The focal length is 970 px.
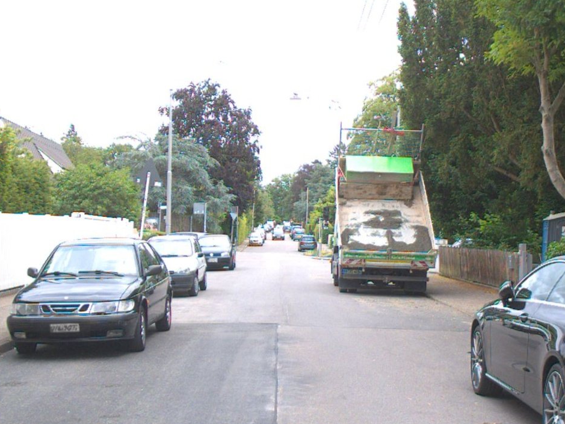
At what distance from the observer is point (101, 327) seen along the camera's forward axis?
12063 mm

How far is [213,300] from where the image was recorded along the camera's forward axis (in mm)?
22281

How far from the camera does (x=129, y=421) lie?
8088mm

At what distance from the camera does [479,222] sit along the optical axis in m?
32.8

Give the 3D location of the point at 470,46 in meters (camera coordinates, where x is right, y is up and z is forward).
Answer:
(4.60, 3.85, 23.73)

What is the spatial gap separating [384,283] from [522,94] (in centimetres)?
676

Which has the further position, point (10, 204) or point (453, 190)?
point (453, 190)

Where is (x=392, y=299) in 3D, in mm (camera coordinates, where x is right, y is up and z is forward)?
(2646, -2002, 23383)

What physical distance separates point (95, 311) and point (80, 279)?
96 cm

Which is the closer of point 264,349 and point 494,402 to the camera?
point 494,402

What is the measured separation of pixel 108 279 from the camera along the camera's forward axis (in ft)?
42.8

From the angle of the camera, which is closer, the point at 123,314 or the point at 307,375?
the point at 307,375

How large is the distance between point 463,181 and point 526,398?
19.7 meters

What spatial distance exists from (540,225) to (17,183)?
49.0 feet

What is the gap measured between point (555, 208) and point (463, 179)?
11.3 feet

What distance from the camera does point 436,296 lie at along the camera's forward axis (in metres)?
24.2

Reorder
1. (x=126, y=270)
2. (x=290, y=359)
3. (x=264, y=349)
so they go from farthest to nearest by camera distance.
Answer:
(x=126, y=270), (x=264, y=349), (x=290, y=359)

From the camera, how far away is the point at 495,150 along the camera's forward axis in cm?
2461

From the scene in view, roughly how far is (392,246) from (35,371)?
14.9 m

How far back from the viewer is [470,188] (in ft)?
92.3

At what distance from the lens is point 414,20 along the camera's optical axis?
2773 centimetres

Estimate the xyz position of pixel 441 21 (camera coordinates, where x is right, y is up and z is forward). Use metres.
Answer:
(4.17, 4.71, 25.36)

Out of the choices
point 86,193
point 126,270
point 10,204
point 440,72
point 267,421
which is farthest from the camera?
point 86,193
